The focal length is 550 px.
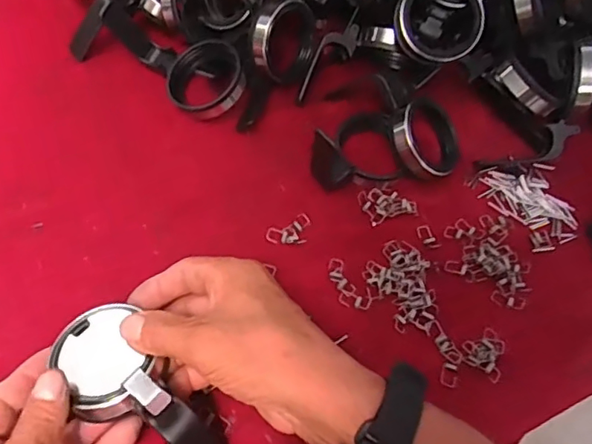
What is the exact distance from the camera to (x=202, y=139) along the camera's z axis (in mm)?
485

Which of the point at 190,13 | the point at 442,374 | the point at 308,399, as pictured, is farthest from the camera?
the point at 190,13

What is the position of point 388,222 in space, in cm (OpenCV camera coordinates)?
(7.7, 0.0, 46.6)

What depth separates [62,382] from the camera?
30.8 cm

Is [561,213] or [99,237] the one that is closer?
[99,237]

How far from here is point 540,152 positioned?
1.645 ft

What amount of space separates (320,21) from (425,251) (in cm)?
28.3

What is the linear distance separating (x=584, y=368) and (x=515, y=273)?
0.274ft

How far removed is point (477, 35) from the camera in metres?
0.47

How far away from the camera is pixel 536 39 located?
1.577 ft

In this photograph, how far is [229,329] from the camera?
11.67 inches

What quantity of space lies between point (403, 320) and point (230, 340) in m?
0.18

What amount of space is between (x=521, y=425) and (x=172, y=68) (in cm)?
41.0

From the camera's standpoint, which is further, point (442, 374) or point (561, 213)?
point (561, 213)

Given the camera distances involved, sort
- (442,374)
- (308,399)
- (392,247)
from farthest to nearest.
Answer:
(392,247)
(442,374)
(308,399)

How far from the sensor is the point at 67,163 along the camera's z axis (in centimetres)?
45.8

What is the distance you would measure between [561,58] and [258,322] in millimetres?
349

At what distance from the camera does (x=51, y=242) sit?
423 mm

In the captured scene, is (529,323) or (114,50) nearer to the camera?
(529,323)

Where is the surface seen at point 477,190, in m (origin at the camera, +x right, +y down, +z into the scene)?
(0.160, -0.028, 0.500)

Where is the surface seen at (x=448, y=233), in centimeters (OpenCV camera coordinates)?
(12.7, 0.9, 47.2)

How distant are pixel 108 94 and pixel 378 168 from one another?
0.833 feet

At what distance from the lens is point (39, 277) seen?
0.41 metres
